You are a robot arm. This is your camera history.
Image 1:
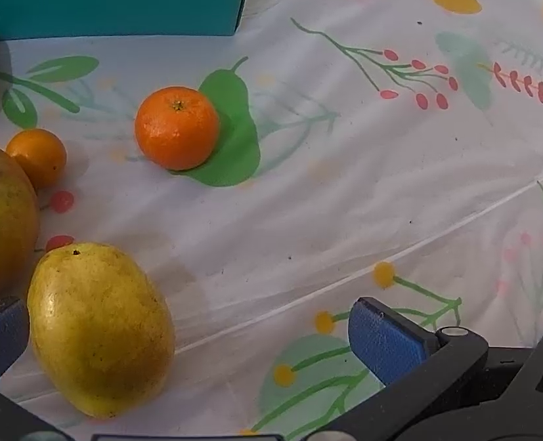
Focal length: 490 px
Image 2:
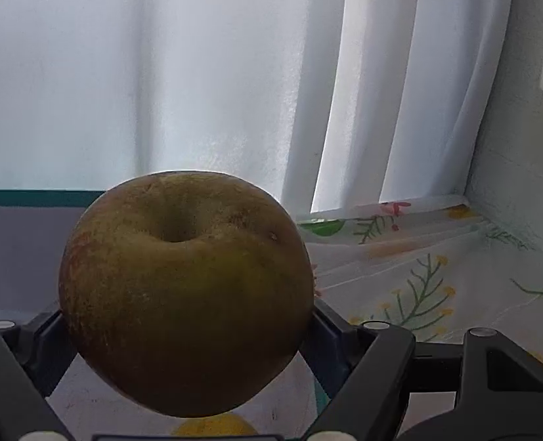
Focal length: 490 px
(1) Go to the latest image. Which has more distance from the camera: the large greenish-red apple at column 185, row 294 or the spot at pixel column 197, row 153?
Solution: the spot at pixel column 197, row 153
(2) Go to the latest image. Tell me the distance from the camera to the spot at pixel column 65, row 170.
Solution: 40.4cm
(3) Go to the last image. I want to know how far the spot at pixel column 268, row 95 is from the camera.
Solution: 43.9cm
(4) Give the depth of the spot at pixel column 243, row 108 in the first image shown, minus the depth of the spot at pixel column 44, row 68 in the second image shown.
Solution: -6.7cm
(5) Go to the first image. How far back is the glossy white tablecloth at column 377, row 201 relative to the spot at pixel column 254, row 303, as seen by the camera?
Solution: 4.6cm
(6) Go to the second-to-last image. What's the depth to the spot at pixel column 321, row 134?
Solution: 28.9cm
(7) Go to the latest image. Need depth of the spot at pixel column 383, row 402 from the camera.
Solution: 7.1cm
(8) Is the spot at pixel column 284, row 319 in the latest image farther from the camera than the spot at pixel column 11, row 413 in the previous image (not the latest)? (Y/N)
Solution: Y
